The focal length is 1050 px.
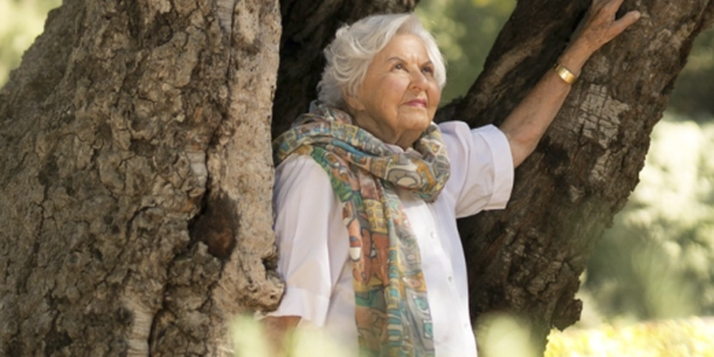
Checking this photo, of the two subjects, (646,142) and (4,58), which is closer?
(646,142)

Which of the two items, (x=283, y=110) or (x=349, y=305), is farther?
(x=283, y=110)

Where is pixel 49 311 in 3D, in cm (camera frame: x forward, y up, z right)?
(255, -32, -73)

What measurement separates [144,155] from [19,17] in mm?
16310

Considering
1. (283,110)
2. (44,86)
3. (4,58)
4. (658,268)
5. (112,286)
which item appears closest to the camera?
(658,268)

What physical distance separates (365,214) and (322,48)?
1234mm

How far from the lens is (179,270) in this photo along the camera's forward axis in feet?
8.26

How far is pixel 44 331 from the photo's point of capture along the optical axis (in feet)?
8.31

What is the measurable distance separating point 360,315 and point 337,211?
286 mm

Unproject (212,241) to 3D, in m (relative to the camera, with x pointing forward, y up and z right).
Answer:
(2.57, -0.15, -0.35)

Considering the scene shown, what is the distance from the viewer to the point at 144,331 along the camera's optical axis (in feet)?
8.24

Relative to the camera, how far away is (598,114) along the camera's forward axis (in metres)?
3.36

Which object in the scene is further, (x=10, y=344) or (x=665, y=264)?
(x=10, y=344)

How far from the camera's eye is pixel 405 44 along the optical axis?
3.10m

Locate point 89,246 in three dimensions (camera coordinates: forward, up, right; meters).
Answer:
(2.56, -0.16, -0.64)

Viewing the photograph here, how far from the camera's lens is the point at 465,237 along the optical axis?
350 centimetres

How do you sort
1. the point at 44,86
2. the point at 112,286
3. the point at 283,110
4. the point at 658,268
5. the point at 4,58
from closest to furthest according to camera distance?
the point at 658,268 → the point at 112,286 → the point at 44,86 → the point at 283,110 → the point at 4,58

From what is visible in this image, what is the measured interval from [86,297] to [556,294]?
159 cm

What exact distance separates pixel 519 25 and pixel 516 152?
1.84 ft

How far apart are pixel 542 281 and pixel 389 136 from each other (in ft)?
2.41

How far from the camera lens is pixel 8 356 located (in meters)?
2.56

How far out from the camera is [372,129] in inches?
124

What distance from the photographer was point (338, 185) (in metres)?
2.79
